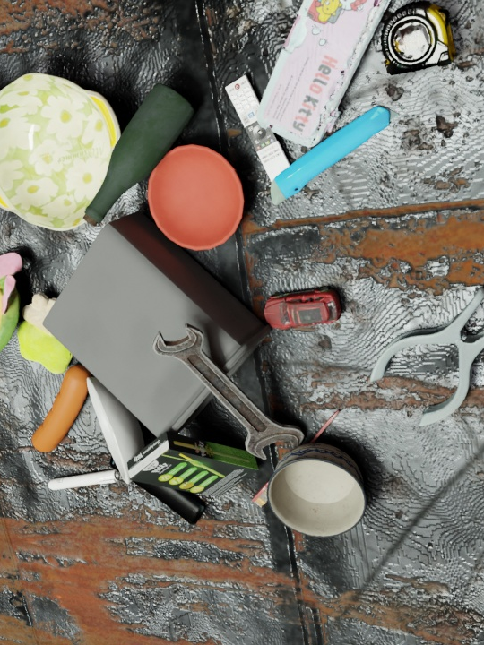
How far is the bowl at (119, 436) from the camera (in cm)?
109.0
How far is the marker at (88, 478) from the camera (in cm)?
121.1
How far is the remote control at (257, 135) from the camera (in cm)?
91.0
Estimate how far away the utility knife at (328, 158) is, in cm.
87.5
